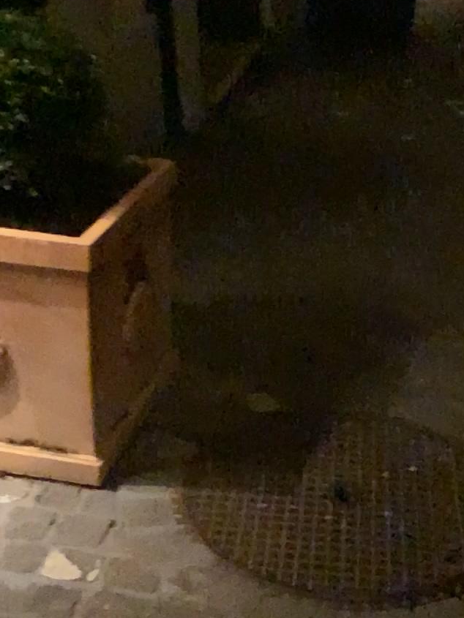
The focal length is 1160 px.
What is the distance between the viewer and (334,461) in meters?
2.57

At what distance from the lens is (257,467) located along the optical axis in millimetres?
2551

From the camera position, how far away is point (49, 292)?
2338 millimetres

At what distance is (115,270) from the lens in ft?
8.08

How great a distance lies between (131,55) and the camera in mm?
4374

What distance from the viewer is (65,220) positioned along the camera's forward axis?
2286mm

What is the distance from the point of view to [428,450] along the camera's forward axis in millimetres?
2596

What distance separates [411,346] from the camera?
10.1 feet

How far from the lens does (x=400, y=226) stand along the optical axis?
3961 millimetres

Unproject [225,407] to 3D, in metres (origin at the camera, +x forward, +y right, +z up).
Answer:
(2.78, -0.02, -0.24)
